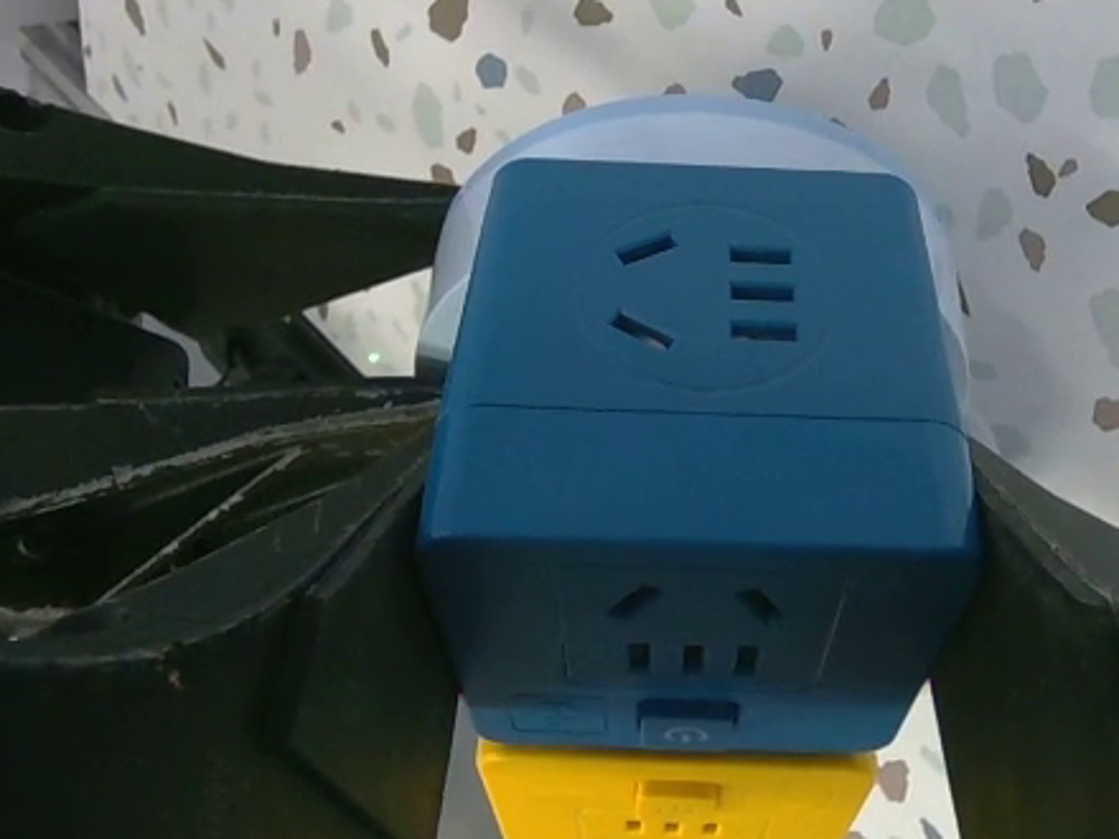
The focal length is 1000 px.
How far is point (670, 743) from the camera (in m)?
0.132
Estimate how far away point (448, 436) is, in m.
0.106
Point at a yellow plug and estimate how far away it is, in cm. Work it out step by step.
Position in the image: (570, 807)
Opposite edges: (492, 801), (853, 816)
Span in the image = √((853 − 492)² + (816 − 801)²) = 361 px
True span ≈ 5.3 cm
Depth = focal length × true span ÷ span in the image = 1000 × 5.3 ÷ 361 = 14.7 cm
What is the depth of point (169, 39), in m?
0.471
